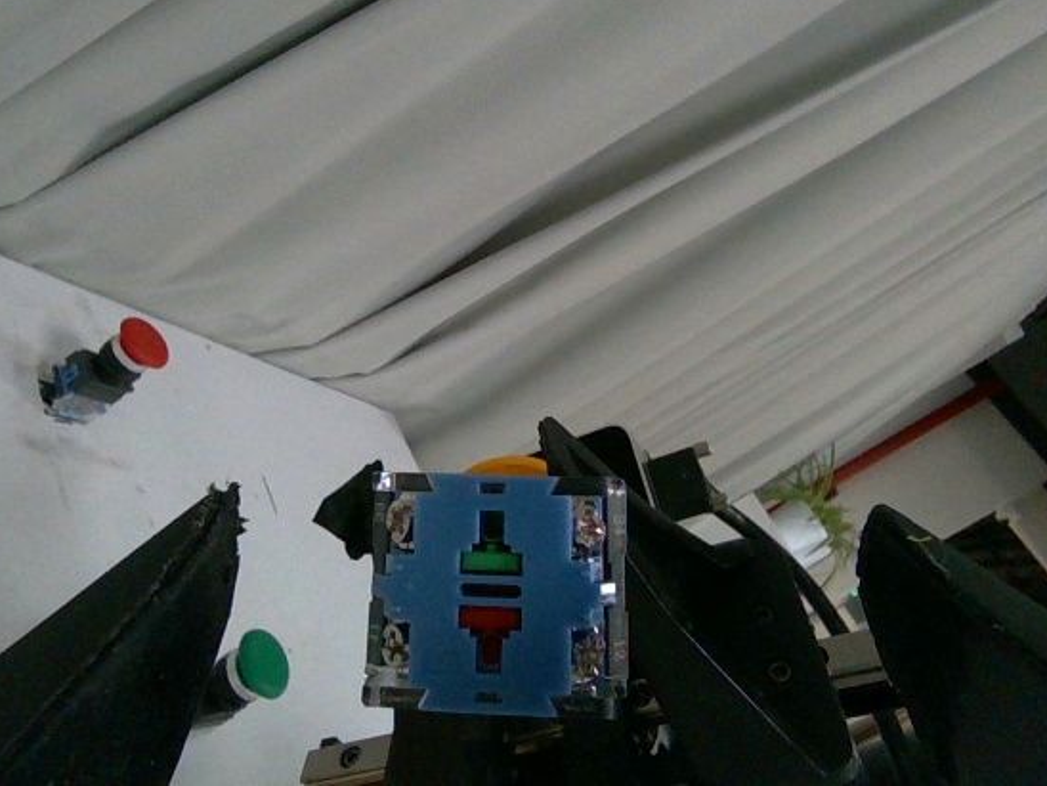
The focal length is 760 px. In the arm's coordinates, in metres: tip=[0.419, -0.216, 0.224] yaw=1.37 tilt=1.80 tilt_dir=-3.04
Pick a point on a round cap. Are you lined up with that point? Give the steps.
Round cap: at (262, 656)
Going straight down, the gripper lands at: (539, 498)
Gap right in the picture: about 0.090 m (measured in the arm's xy plane; from this camera angle, the point appears left of the landing spot)
Gap up in the picture: about 0.303 m (measured in the arm's xy plane; from this camera angle, the point appears below the landing spot)
Picture right, in the arm's axes = (cos(yaw), sin(yaw)) = (cos(1.37), sin(1.37)) = (0.199, 0.980)
Picture up, in the arm's axes = (-sin(yaw), cos(yaw)) = (-0.980, 0.199)
Move = gap right * picture right + gap up * picture up = 0.090 * (0.199, 0.980) + 0.303 * (-0.980, 0.199) = (-0.279, 0.148) m
Goal = tip + move = (0.419, -0.216) + (-0.279, 0.148) = (0.140, -0.068) m
Length of the move = sqrt((-0.279)^2 + 0.148^2) = 0.316 m
Lined up (within 0.02 m)? 0.316 >= 0.02, so no
